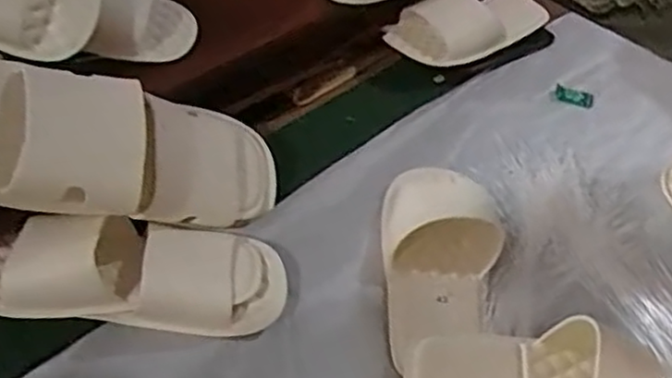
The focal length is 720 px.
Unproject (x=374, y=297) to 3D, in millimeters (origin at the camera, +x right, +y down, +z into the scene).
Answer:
(33, 93, 620)

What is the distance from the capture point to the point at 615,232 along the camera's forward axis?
683 mm

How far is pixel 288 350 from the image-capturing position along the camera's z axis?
22.88 inches

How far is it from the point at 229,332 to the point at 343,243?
0.145 metres

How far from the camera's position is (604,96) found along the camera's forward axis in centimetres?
84.7

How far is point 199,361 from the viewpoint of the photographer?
0.574 metres

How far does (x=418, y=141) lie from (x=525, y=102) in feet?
0.508

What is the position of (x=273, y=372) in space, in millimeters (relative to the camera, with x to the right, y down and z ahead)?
(-50, 147, 568)

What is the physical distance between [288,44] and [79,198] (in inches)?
12.49

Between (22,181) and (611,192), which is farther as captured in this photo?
(611,192)

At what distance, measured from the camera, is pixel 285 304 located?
601 mm

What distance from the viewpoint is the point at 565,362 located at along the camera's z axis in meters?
0.583

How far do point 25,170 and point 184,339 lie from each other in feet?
0.609

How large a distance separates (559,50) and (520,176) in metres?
0.257

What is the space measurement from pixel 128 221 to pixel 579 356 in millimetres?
394

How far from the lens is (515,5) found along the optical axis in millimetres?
905

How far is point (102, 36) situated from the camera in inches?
25.73

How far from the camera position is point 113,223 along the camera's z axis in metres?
0.609

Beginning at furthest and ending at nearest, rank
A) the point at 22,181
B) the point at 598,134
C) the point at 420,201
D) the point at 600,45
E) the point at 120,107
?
1. the point at 600,45
2. the point at 598,134
3. the point at 420,201
4. the point at 120,107
5. the point at 22,181

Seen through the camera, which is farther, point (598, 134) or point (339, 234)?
point (598, 134)

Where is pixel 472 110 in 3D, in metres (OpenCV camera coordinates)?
(0.148, -0.085, 0.789)

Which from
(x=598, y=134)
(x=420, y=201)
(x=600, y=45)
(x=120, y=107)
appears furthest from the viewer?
(x=600, y=45)

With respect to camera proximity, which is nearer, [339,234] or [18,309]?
[18,309]
